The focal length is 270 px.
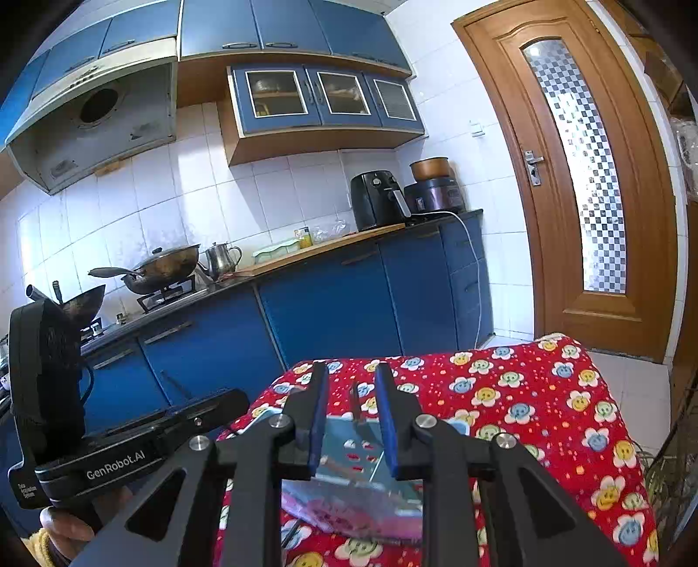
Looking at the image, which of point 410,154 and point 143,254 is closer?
point 143,254

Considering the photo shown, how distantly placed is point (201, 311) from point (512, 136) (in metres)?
1.515

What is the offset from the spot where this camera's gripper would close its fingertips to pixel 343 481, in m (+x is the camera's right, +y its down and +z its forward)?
(-0.005, 0.078, 0.016)

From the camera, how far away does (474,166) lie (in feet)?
4.019

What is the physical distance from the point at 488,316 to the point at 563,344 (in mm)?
1232

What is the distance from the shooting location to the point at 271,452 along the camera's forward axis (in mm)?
66

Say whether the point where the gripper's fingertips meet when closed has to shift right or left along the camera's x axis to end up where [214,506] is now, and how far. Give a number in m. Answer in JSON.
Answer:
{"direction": "left", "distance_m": 0.040}

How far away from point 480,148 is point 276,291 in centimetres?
127.0

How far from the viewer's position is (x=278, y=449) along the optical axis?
7.1 centimetres

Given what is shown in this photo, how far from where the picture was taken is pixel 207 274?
1040 millimetres

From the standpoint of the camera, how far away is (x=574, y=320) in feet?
3.403

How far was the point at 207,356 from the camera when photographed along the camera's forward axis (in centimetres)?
66.5

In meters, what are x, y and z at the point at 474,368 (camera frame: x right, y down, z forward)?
(0.195, 0.103, 0.379)

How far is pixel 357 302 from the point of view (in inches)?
36.45

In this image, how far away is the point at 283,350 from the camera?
0.790 meters

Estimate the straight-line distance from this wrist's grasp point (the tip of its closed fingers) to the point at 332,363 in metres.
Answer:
0.414

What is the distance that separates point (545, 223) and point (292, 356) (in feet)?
4.242

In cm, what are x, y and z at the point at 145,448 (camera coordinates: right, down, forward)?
(-9.5, 6.7, 8.3)

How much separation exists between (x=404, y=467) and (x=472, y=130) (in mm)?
1583

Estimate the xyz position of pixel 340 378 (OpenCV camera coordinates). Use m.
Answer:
(-0.018, 0.137, 0.475)

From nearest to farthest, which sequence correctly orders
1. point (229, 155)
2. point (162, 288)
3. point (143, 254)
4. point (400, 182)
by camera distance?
point (162, 288), point (143, 254), point (229, 155), point (400, 182)

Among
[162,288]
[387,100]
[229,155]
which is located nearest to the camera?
[162,288]

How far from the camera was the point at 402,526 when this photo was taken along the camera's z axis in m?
0.147

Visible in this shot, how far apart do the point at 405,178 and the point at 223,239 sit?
4.025ft

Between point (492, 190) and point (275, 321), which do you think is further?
point (492, 190)

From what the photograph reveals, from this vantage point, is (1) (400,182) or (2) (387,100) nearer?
(2) (387,100)

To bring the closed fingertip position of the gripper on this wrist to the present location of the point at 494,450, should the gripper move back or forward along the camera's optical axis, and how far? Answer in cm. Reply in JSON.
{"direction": "back", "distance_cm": 6.6}
